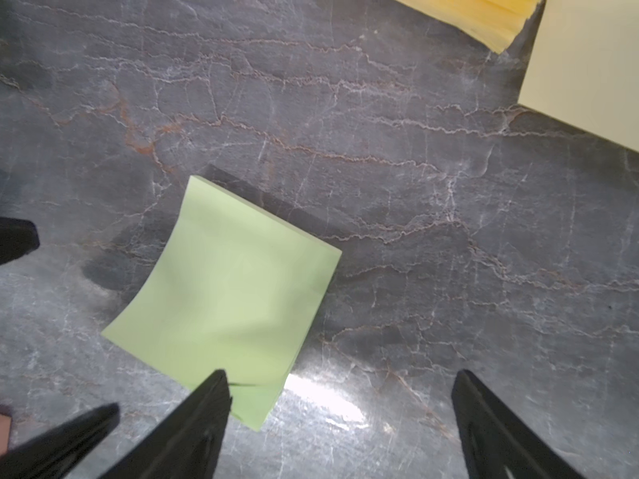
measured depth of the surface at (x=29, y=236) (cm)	12.9
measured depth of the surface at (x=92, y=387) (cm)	15.2
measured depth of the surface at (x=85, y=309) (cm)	15.2
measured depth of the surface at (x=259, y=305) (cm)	13.5
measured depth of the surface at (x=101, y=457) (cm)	15.2
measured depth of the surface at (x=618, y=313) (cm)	11.1
